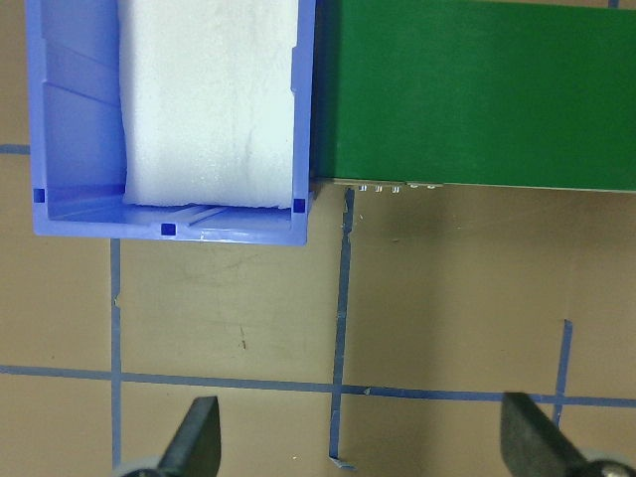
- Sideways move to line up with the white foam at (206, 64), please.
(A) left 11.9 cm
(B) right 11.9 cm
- (A) left 11.9 cm
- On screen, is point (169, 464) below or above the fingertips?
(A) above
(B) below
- (B) below
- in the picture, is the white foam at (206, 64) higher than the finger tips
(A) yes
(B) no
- (A) yes
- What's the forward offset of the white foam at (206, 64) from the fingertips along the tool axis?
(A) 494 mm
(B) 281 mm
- (B) 281 mm
